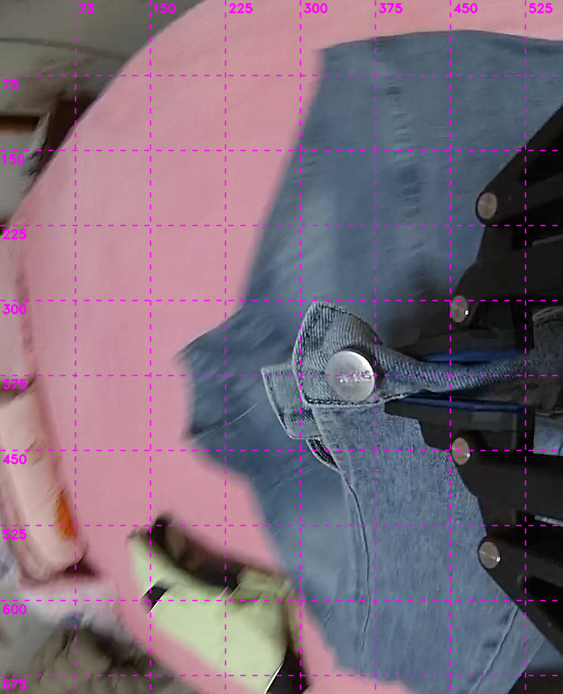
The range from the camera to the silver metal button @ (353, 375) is 100 mm.
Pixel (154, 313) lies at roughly 397 mm from the camera.
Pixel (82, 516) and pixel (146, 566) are 610 mm apart.
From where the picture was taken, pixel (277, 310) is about 273 mm away.
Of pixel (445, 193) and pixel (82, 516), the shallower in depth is pixel (445, 193).
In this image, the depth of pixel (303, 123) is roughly 244 mm.
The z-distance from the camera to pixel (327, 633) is 277 mm.
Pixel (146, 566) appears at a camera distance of 391 mm.
